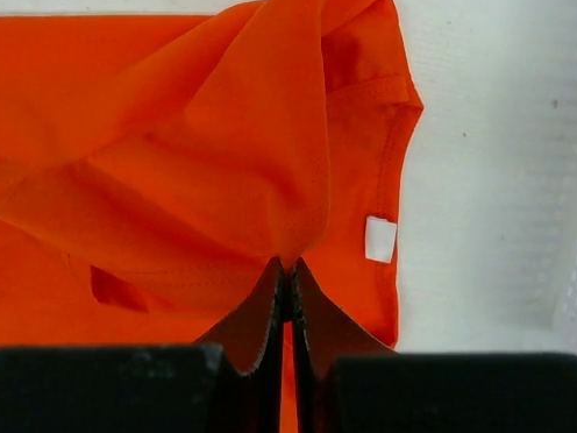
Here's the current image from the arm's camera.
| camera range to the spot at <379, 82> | 23.6 centimeters |
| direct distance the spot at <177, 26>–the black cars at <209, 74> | no black cars visible |
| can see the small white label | YES |
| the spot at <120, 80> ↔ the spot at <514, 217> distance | 24.1 centimeters |
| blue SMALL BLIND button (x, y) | not in frame |
